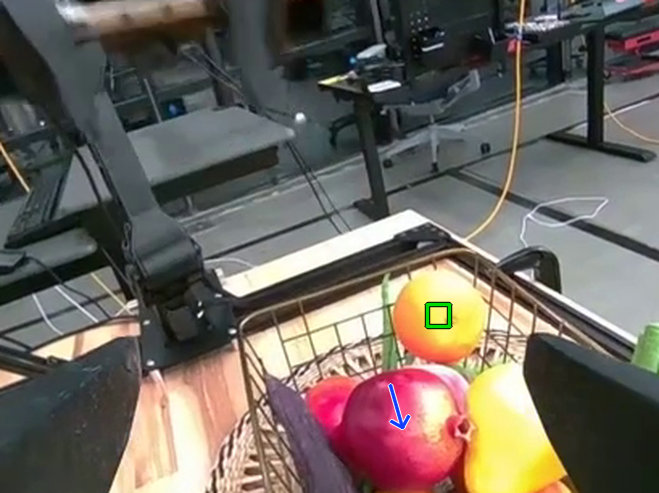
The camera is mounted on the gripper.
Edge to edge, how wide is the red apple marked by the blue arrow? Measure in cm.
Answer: 8.5
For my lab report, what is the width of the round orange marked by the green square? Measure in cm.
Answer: 7.6
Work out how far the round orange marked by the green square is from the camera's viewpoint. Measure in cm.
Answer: 41.6
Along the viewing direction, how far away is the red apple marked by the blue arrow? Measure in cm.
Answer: 32.4
